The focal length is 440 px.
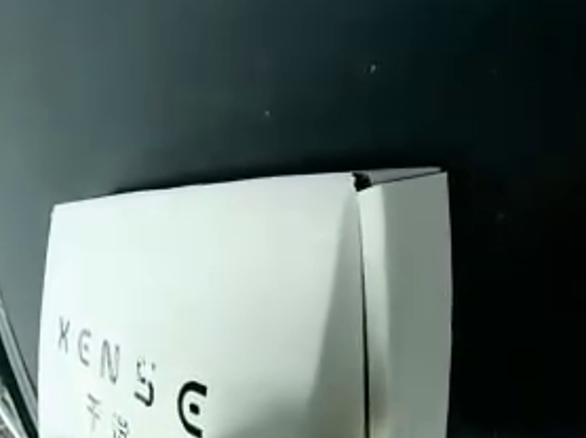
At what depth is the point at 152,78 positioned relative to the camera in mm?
202

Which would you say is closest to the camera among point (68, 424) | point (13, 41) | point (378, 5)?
point (378, 5)

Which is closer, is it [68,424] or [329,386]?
[329,386]

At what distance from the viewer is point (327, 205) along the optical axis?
10.3cm

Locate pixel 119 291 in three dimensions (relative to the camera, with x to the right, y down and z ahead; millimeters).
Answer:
(-68, 27, 162)

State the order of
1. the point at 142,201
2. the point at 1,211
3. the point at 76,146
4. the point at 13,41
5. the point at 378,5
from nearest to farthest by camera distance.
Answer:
the point at 378,5 < the point at 142,201 < the point at 76,146 < the point at 13,41 < the point at 1,211

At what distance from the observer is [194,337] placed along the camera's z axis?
122 millimetres

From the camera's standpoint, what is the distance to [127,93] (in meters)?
0.220

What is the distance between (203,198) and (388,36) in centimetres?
7.5

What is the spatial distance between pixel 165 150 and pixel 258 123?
0.064 meters

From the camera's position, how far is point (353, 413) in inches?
4.16

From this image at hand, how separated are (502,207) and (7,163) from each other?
0.490m

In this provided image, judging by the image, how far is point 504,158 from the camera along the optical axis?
0.352 ft

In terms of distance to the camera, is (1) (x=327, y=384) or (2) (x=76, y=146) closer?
(1) (x=327, y=384)

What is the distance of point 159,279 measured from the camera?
0.144m

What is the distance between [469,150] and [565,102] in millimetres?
31

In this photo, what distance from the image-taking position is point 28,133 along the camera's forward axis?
0.349 m

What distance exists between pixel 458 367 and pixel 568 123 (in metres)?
0.079

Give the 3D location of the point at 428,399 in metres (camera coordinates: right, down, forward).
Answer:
(0.041, 0.051, 0.118)

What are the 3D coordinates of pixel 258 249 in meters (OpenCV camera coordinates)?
(-0.009, 0.008, 0.112)

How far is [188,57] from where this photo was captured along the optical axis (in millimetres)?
182

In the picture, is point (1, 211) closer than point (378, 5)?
No

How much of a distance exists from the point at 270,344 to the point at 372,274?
3.0cm
